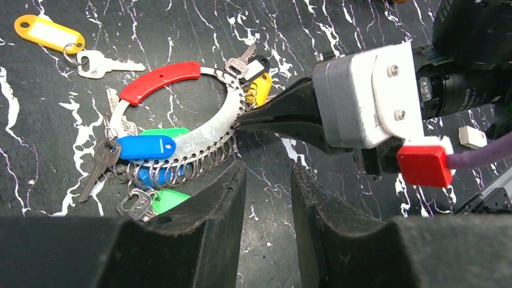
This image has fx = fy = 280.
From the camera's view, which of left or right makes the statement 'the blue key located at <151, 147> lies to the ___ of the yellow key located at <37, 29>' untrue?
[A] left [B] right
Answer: [A] left
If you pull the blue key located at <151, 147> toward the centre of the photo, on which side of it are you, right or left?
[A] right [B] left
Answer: [A] right
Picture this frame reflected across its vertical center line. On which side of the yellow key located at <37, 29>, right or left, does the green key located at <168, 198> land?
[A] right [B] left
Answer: [B] left
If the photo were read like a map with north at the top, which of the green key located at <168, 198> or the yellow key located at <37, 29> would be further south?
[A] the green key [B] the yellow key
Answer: [A] the green key
